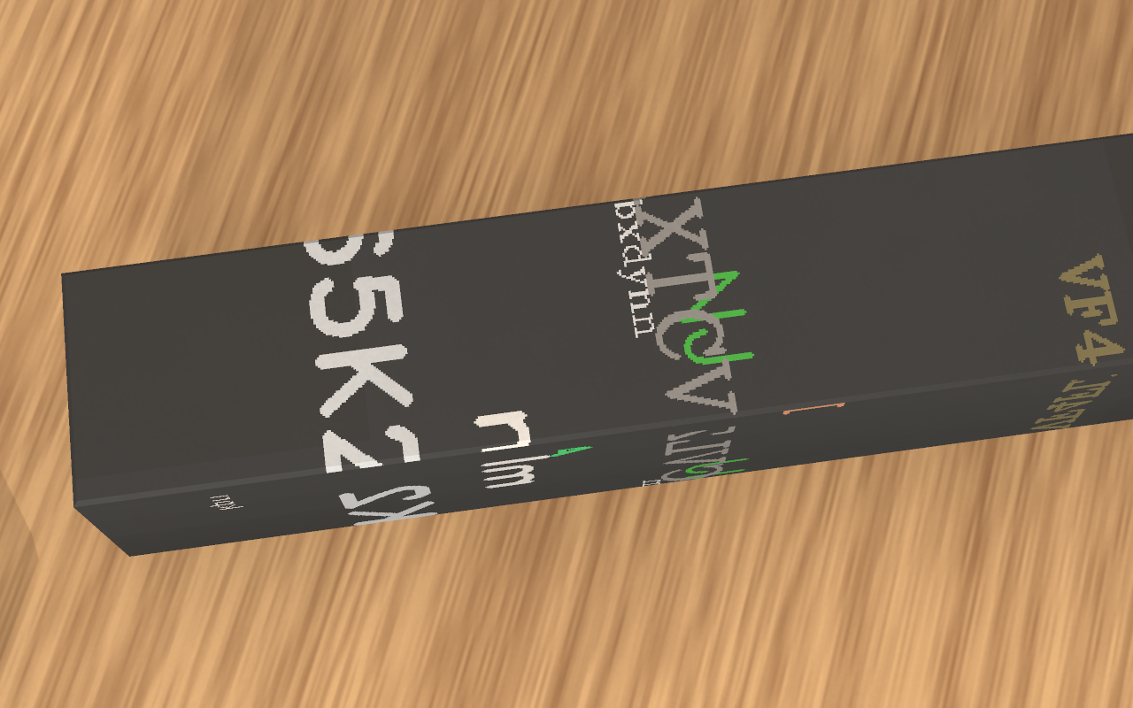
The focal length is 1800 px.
From where the picture was taken, the point at (504,395) is about 11.9 inches away.
Between the point at (390,226) and the point at (909,265), the one lying at greater depth is the point at (390,226).
From where the picture was taken, the point at (327,431) is about 11.9 inches away.
The range from the camera to the point at (657,224) is 12.3 inches.
Relative to the camera, the point at (382,452) sits at a depth of 11.8 inches.
The point at (661,169) is at a depth of 14.2 inches.
A straight line from the point at (504,395) to the point at (657,224) would be 1.6 inches long.
